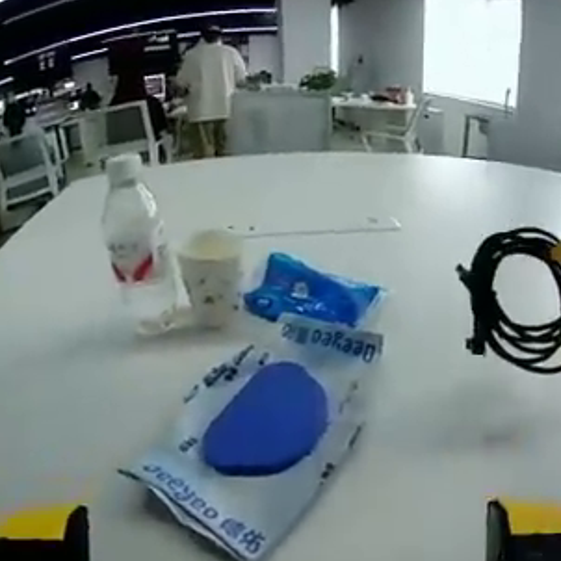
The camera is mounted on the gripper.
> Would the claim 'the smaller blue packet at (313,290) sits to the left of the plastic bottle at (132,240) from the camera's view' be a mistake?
Yes.
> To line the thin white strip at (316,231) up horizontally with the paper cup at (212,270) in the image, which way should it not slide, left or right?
Right.
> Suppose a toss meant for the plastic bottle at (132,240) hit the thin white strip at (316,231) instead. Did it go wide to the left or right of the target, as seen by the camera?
Right.
